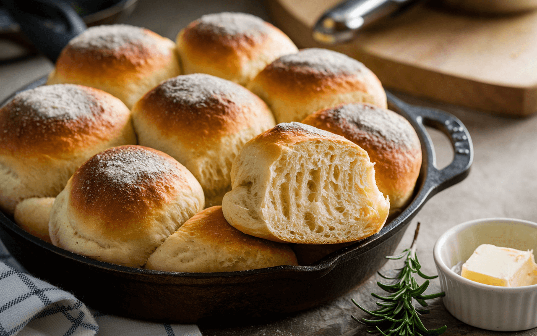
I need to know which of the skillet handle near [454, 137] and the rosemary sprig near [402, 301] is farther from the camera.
skillet handle

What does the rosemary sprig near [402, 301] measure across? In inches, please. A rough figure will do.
2

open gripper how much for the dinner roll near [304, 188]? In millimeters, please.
74

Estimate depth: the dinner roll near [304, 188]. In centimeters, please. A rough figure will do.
37

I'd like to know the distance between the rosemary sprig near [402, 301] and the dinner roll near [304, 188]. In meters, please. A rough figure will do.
0.08

